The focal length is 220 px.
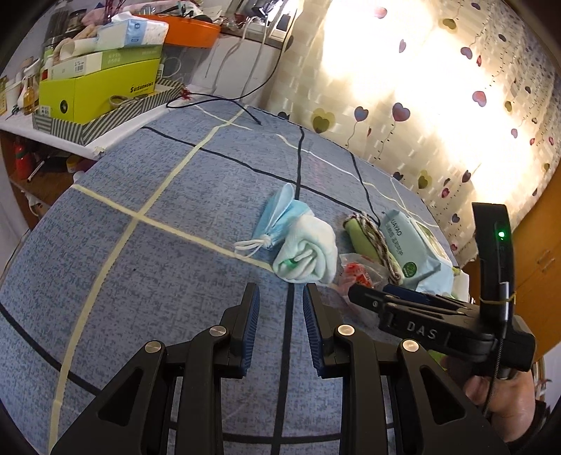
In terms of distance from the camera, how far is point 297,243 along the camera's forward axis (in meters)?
0.19

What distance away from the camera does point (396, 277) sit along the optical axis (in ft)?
0.76

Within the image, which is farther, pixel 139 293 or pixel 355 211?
pixel 355 211

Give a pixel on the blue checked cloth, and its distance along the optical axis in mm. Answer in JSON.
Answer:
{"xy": [140, 280], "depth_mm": 144}

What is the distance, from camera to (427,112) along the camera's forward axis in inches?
19.40

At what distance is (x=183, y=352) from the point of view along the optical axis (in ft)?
0.23

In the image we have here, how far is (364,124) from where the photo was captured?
0.55 m

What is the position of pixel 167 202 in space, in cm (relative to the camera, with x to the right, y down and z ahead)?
(-11.7, -3.5, 20.3)

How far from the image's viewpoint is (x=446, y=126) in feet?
1.66

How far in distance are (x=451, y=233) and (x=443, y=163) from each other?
0.45 m

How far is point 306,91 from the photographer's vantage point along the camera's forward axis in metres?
0.50

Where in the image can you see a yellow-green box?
(98, 91)

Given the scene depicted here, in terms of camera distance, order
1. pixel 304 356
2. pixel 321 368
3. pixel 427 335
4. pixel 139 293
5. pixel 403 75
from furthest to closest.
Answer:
pixel 403 75
pixel 304 356
pixel 139 293
pixel 427 335
pixel 321 368

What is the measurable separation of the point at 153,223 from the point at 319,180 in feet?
0.94

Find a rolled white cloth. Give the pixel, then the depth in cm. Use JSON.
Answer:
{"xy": [309, 255], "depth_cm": 19.0}

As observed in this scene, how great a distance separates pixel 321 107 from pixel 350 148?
6.03 inches

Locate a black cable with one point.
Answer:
(233, 99)

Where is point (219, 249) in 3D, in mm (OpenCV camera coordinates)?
(-56, 13, 197)

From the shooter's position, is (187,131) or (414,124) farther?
(414,124)

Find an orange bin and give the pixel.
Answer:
[189, 31]

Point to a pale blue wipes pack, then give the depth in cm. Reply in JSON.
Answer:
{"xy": [410, 245], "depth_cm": 28.1}

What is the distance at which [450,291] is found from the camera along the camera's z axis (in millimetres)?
253

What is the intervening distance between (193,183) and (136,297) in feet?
0.49
